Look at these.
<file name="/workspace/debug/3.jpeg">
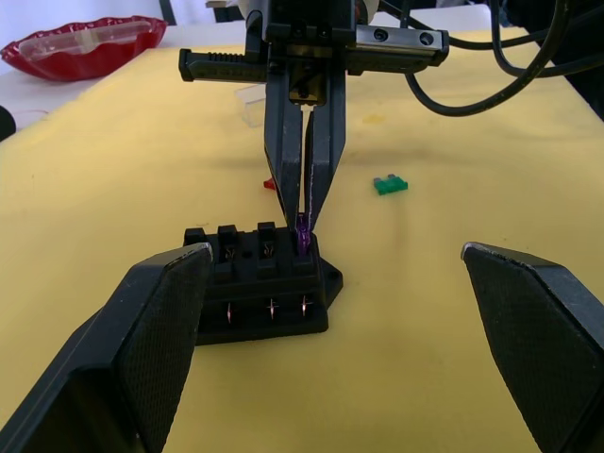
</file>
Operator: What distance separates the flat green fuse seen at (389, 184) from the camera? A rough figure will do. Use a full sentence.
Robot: The flat green fuse seen at (389, 184) sits 225 millimeters from the camera.
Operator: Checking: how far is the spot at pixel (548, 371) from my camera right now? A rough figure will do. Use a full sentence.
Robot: The spot at pixel (548, 371) appears at a camera distance of 68 millimeters.
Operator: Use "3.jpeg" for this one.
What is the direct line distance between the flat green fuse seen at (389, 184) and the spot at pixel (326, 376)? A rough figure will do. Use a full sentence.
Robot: The flat green fuse seen at (389, 184) and the spot at pixel (326, 376) sit about 125 millimeters from each other.
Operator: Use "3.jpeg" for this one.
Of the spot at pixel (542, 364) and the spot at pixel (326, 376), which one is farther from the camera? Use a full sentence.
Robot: Checking the spot at pixel (326, 376) against the spot at pixel (542, 364), the farther from the camera turns out to be the spot at pixel (326, 376).
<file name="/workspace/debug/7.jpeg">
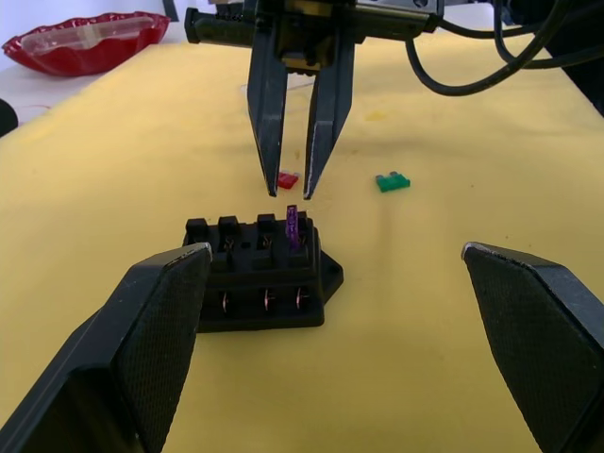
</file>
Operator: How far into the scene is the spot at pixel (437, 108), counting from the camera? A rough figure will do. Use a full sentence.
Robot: From where the picture was taken, the spot at pixel (437, 108) is about 301 millimeters away.
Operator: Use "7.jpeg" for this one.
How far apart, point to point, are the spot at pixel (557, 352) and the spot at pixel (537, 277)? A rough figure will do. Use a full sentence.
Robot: Going straight from the spot at pixel (557, 352) to the spot at pixel (537, 277) covers 14 millimeters.
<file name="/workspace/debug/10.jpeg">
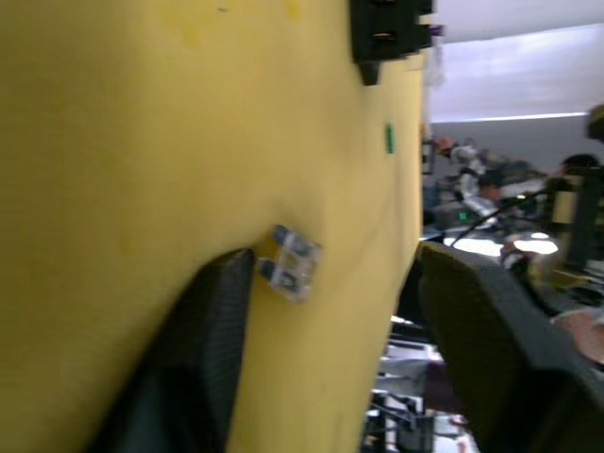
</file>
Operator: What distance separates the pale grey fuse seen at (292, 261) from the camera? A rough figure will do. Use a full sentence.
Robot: In camera coordinates, the pale grey fuse seen at (292, 261) has a depth of 97 millimeters.
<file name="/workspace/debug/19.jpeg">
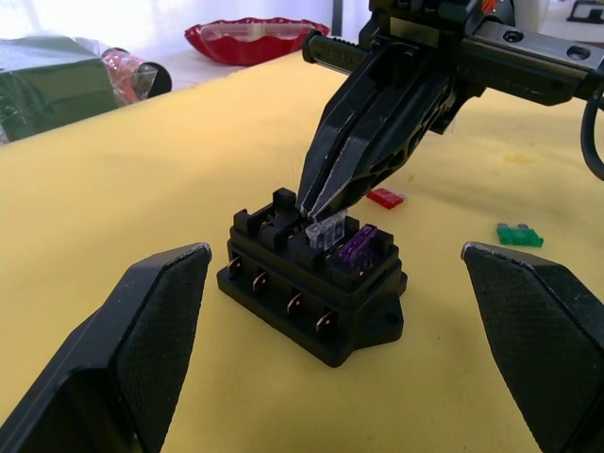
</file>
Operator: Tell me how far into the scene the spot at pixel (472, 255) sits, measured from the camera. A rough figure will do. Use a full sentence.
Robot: The spot at pixel (472, 255) sits 99 millimeters from the camera.
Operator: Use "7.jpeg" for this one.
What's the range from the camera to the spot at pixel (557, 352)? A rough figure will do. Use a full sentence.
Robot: Looking through the camera, the spot at pixel (557, 352) is about 65 millimeters away.
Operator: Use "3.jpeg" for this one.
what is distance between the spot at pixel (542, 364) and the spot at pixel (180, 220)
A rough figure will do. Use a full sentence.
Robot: The distance of the spot at pixel (542, 364) from the spot at pixel (180, 220) is about 201 millimeters.
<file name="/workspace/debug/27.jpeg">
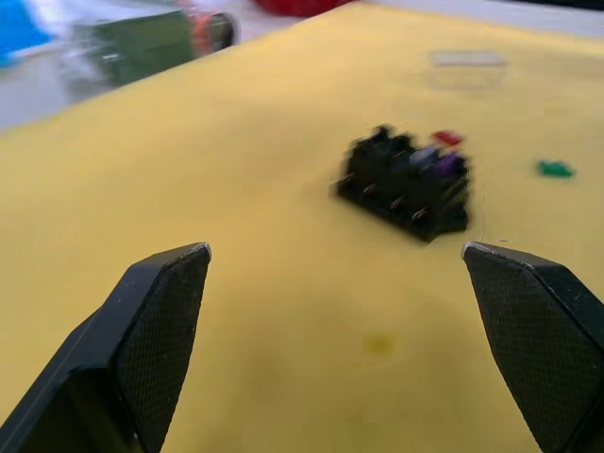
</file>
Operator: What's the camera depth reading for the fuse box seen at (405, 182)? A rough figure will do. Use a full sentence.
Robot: Seen from the camera, the fuse box seen at (405, 182) lies at a depth of 188 millimeters.
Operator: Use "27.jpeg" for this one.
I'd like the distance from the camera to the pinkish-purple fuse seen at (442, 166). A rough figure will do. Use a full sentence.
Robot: The pinkish-purple fuse seen at (442, 166) appears at a camera distance of 185 millimeters.
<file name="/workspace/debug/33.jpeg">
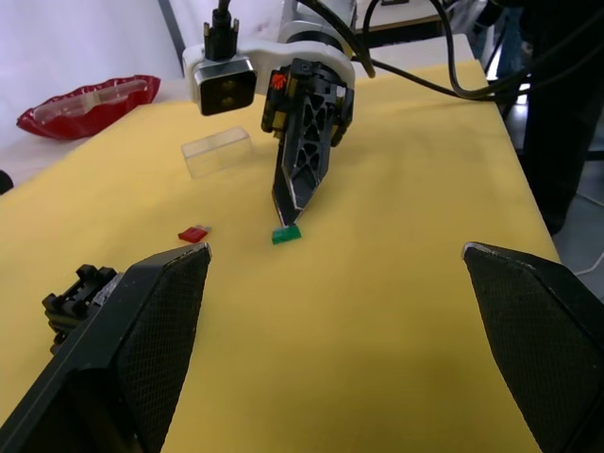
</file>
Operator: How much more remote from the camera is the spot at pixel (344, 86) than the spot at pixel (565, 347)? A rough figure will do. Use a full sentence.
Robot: Compared with the spot at pixel (565, 347), the spot at pixel (344, 86) is farther from the lens by 198 millimeters.
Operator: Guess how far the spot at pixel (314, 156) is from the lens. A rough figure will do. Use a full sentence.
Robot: The depth of the spot at pixel (314, 156) is 243 millimeters.
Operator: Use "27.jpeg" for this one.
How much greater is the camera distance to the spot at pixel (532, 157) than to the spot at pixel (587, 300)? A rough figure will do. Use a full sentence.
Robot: The camera's distance to the spot at pixel (532, 157) is greater than its distance to the spot at pixel (587, 300) by 179 millimeters.
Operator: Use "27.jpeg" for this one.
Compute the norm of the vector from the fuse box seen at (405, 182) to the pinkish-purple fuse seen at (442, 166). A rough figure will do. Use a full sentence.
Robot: A string stretched from the fuse box seen at (405, 182) to the pinkish-purple fuse seen at (442, 166) would measure 20 millimeters.
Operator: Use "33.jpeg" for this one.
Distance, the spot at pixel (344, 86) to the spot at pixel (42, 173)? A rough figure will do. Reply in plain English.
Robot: Straight-line distance, the spot at pixel (344, 86) to the spot at pixel (42, 173): 411 millimeters.
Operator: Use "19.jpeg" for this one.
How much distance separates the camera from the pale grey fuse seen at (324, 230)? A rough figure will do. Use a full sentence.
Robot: The range from the camera to the pale grey fuse seen at (324, 230) is 133 millimeters.
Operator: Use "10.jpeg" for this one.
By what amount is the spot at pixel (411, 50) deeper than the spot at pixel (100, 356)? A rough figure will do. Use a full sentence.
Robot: From the camera, the spot at pixel (411, 50) is more distant than the spot at pixel (100, 356) by 110 millimeters.
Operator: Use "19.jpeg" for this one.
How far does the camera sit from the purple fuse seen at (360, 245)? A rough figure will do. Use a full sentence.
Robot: From where the picture was taken, the purple fuse seen at (360, 245) is about 130 millimeters away.
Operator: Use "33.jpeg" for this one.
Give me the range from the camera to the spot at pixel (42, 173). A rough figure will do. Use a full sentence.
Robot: Relative to the camera, the spot at pixel (42, 173) sits at a depth of 465 millimeters.
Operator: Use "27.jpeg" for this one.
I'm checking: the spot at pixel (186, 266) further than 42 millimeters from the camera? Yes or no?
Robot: yes
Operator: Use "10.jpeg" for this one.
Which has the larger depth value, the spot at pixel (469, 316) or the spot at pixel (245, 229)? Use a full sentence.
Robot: Of the spot at pixel (469, 316) and the spot at pixel (245, 229), the one with the larger depth is the spot at pixel (245, 229).
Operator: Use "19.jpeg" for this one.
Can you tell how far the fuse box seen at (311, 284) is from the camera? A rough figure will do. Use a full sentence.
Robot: In camera coordinates, the fuse box seen at (311, 284) has a depth of 131 millimeters.
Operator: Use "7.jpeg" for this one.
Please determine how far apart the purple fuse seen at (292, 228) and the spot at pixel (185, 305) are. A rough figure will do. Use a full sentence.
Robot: Measured point to point, the purple fuse seen at (292, 228) and the spot at pixel (185, 305) are 81 millimeters apart.
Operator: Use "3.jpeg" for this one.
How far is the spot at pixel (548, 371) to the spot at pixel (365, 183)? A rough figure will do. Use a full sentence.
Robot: The real-world distance between the spot at pixel (548, 371) and the spot at pixel (365, 183) is approximately 174 millimeters.
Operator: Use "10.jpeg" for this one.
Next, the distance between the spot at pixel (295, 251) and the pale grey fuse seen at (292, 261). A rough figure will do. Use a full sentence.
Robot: The distance from the spot at pixel (295, 251) to the pale grey fuse seen at (292, 261) is 3 millimeters.
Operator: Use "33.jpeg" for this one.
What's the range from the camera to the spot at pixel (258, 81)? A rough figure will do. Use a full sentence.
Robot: The spot at pixel (258, 81) is at a depth of 271 millimeters.
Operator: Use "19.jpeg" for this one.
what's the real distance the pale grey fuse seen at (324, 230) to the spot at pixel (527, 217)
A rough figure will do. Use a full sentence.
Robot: distance from the pale grey fuse seen at (324, 230) to the spot at pixel (527, 217) is roughly 131 millimeters
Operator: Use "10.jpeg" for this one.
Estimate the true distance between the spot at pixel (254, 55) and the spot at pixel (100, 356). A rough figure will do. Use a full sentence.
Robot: The segment joining the spot at pixel (254, 55) and the spot at pixel (100, 356) has a length of 76 millimeters.
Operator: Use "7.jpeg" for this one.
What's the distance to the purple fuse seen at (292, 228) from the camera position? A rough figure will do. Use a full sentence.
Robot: The purple fuse seen at (292, 228) lies at roughly 158 millimeters from the camera.
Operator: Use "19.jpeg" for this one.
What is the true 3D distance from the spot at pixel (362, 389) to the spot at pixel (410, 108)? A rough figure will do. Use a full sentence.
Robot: The real-world distance between the spot at pixel (362, 389) and the spot at pixel (410, 108) is approximately 97 millimeters.
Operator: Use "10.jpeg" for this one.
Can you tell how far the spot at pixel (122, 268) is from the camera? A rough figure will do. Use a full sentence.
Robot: The z-distance from the camera to the spot at pixel (122, 268) is 64 millimeters.
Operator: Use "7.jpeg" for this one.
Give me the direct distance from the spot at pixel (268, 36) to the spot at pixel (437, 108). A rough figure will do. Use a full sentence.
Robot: The distance from the spot at pixel (268, 36) to the spot at pixel (437, 108) is 189 millimeters.
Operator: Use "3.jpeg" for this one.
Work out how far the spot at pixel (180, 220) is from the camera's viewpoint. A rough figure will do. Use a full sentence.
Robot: The z-distance from the camera to the spot at pixel (180, 220) is 229 millimeters.
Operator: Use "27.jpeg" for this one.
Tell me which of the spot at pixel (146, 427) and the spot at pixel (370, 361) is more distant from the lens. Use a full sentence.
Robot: Depth comparison of the spot at pixel (146, 427) and the spot at pixel (370, 361): the farther is the spot at pixel (370, 361).
